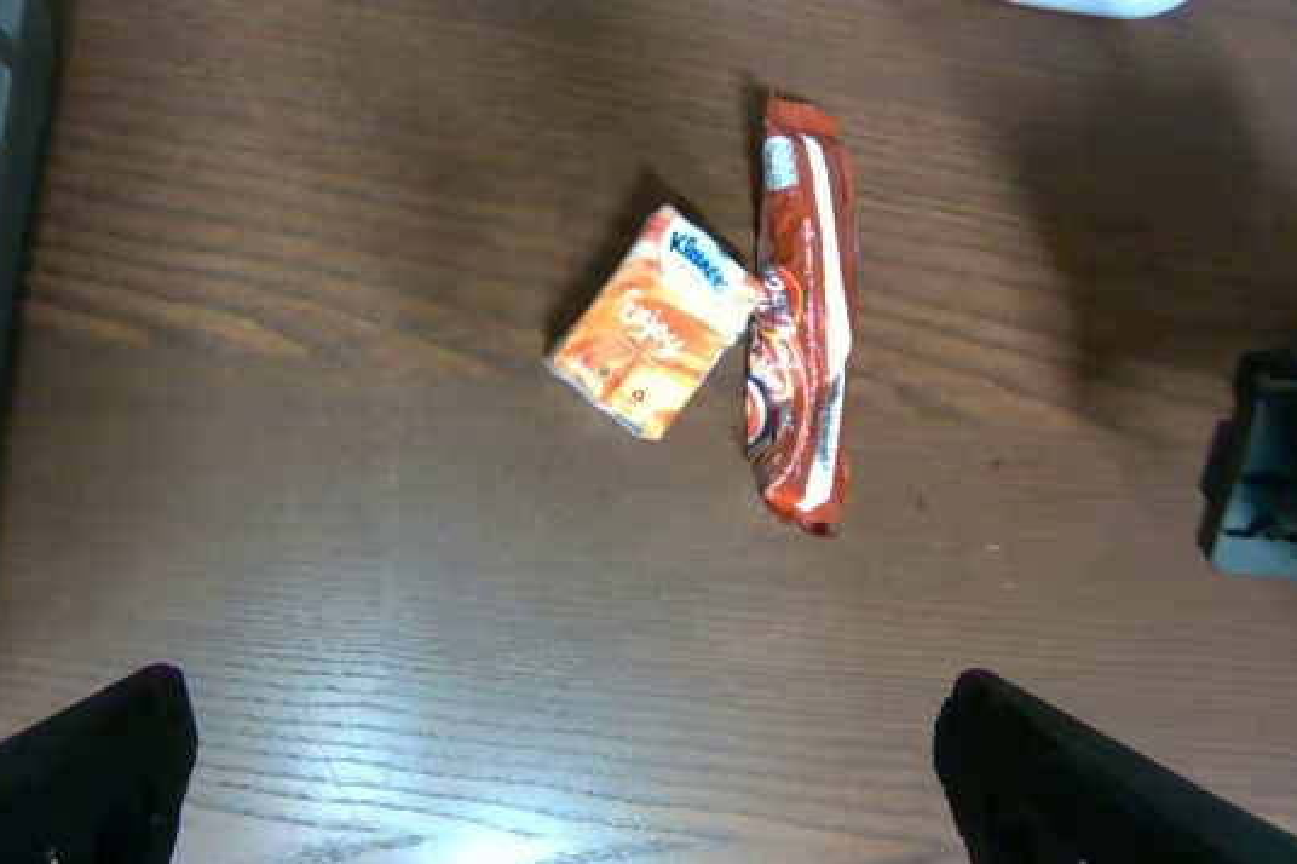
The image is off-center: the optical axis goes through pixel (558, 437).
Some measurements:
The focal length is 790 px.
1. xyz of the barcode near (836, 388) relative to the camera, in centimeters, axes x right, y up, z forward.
[10.6, 1.9, 30.3]
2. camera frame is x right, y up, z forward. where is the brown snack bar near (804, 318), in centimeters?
[9.4, 4.6, 30.4]
